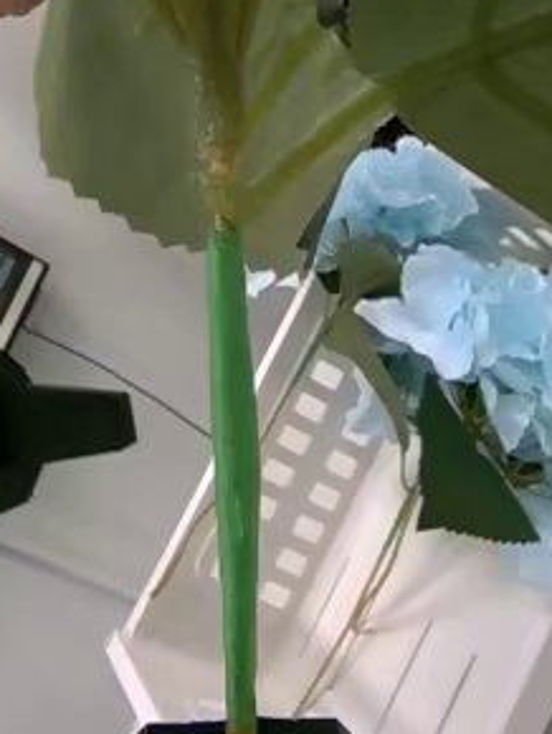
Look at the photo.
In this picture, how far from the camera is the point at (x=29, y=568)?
2.15 m
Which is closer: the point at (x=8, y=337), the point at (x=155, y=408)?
The point at (x=8, y=337)
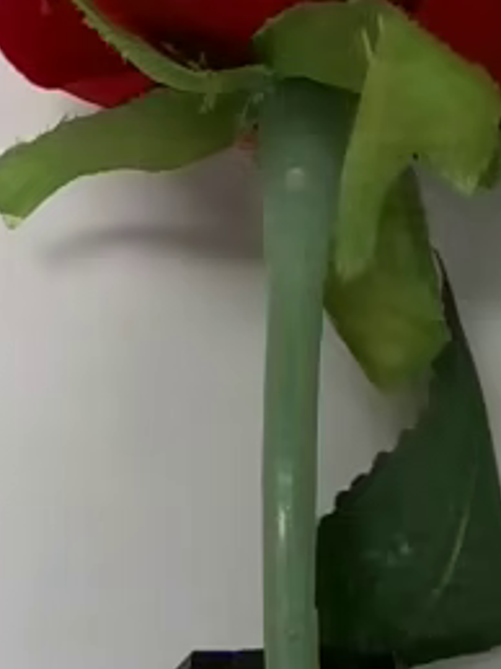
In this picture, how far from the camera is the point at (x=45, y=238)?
0.13 m
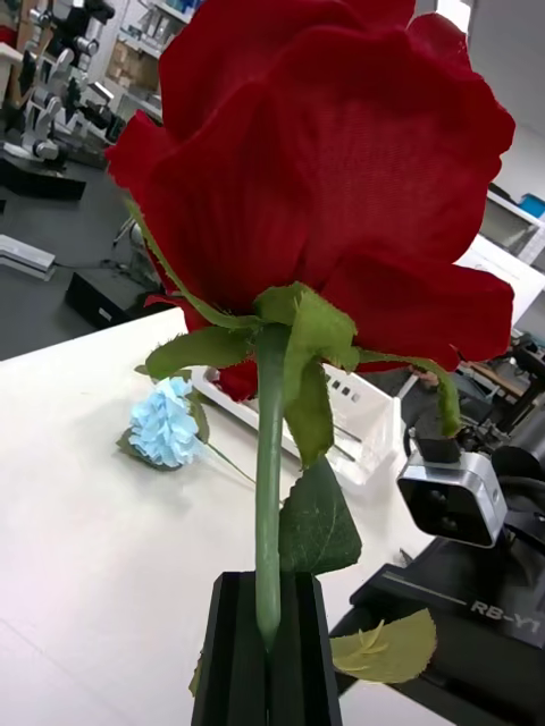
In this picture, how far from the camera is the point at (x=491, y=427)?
1.28 m
